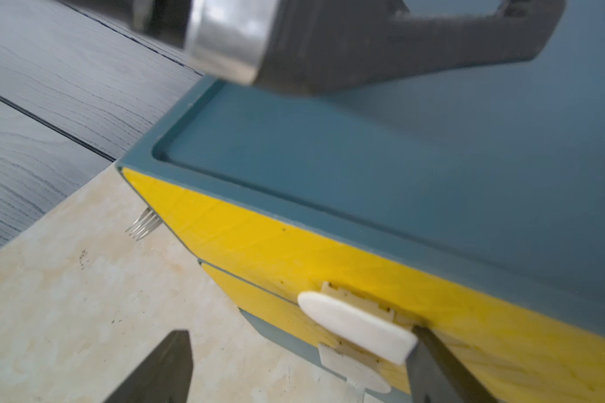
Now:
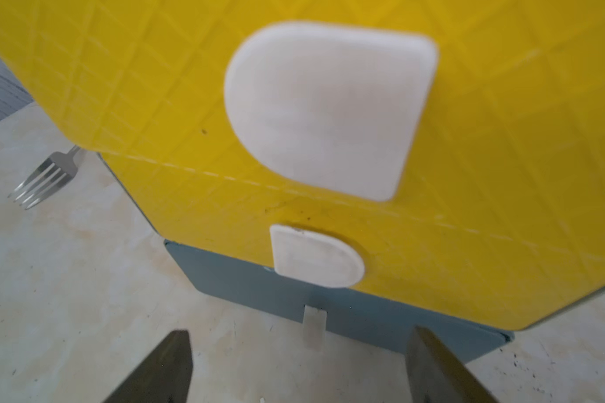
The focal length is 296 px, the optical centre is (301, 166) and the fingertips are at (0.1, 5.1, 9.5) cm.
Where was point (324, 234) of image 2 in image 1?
[358, 361]
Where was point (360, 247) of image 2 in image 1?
[385, 378]
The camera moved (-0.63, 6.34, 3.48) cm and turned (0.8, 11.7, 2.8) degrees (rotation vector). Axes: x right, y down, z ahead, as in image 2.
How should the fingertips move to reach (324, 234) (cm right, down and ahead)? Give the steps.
Same point in image 1: (358, 361)
Lens distortion: small, but non-square pixels can throw off triangulation
Depth ≈ 10.1 cm
Right of the camera = (x − centre x) × depth / focal length = (324 − 301) × 10.1 / 296 = 0.8 cm
Down from the camera = (y − centre y) × depth / focal length = (234 − 166) × 10.1 / 296 = 2.3 cm
From the fingertips = (right, down, depth) − fingertips = (0.8, 2.3, 10.1) − (0.1, 5.1, 9.5) = (0.7, -2.8, 0.6) cm
If I closed now, would that point be between the fingertips? no
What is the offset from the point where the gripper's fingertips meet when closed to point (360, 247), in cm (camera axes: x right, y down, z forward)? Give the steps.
Same point in image 1: (385, 378)
Lens distortion: small, but non-square pixels can throw off triangulation
Depth ≈ 10.3 cm
Right of the camera ≈ 2.0 cm
Down from the camera ≈ 2.6 cm
From the fingertips = (right, down, depth) − fingertips = (2.0, 2.6, 10.3) − (0.1, 5.1, 9.5) = (1.9, -2.5, 0.8) cm
If I closed now, would that point be between the fingertips? no
